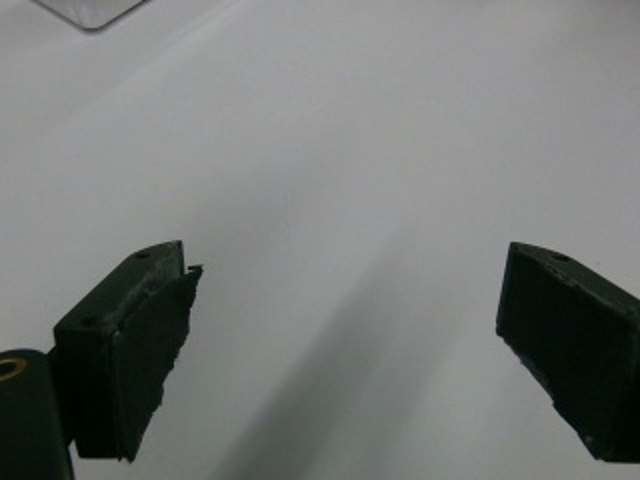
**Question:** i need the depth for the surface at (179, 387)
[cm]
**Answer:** 15.3 cm from the camera.

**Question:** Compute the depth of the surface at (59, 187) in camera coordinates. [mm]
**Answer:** It's about 186 mm away.

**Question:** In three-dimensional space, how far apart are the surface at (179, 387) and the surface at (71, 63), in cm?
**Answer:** About 17.8 cm.

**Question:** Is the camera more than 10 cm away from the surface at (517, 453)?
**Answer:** yes

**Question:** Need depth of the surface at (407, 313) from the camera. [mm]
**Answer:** Depth: 175 mm.

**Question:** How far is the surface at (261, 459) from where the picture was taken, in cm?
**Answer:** That's 14.5 cm.

